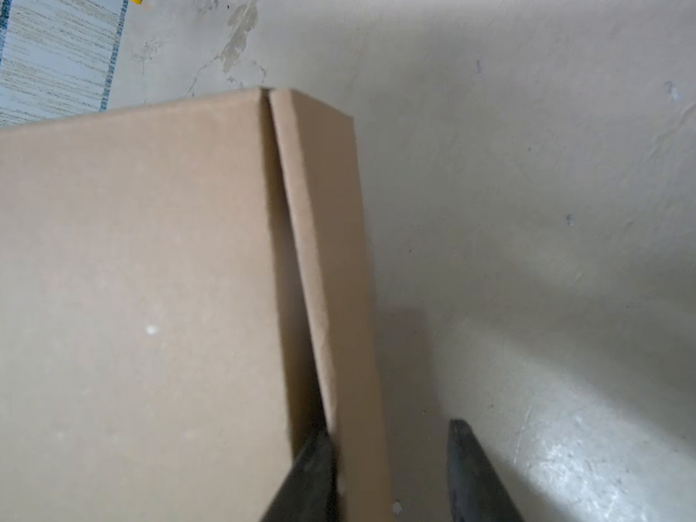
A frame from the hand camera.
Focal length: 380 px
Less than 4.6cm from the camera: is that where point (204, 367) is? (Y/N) N
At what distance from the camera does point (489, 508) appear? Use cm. Approximately 6.7cm
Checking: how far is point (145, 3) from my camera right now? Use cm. Approximately 48.0cm
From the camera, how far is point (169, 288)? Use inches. Approximately 3.7in
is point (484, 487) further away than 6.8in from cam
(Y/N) N
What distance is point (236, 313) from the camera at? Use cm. Approximately 8.9cm
